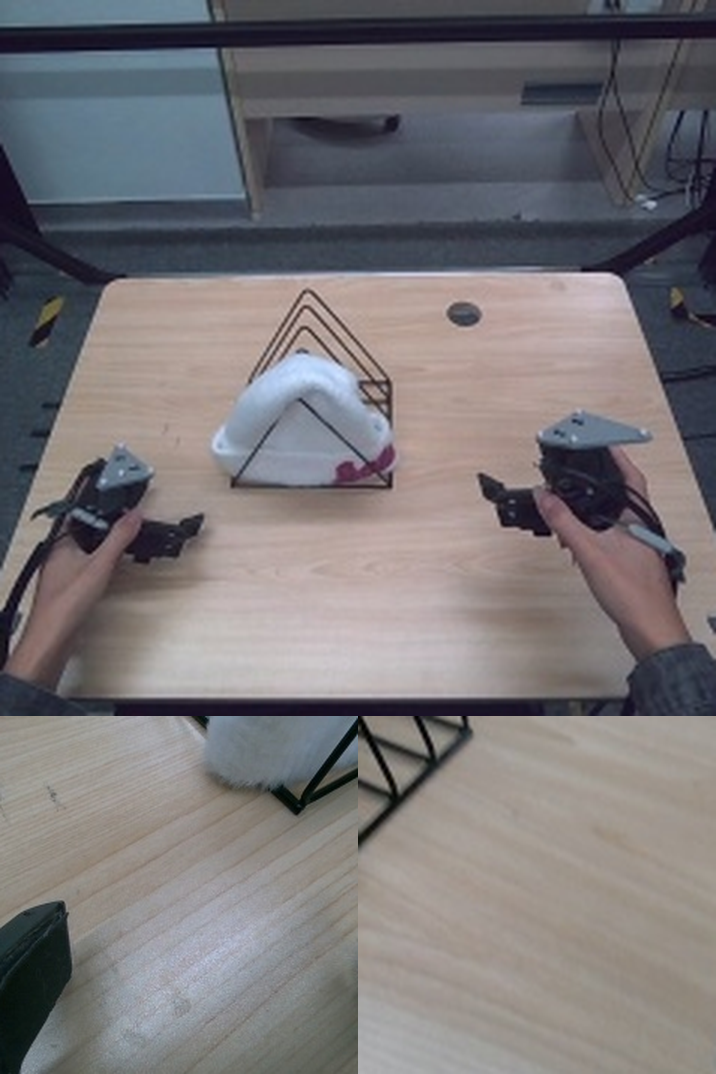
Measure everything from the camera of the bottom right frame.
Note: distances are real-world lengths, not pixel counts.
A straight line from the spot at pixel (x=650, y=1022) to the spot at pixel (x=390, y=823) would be 14 centimeters long.
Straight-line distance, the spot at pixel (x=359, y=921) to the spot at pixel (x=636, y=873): 12 centimeters.
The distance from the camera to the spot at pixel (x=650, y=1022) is 23 centimeters.
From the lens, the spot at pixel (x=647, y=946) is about 25 centimeters away.
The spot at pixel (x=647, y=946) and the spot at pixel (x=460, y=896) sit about 8 centimeters from each other.
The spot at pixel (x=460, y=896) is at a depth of 26 centimeters.
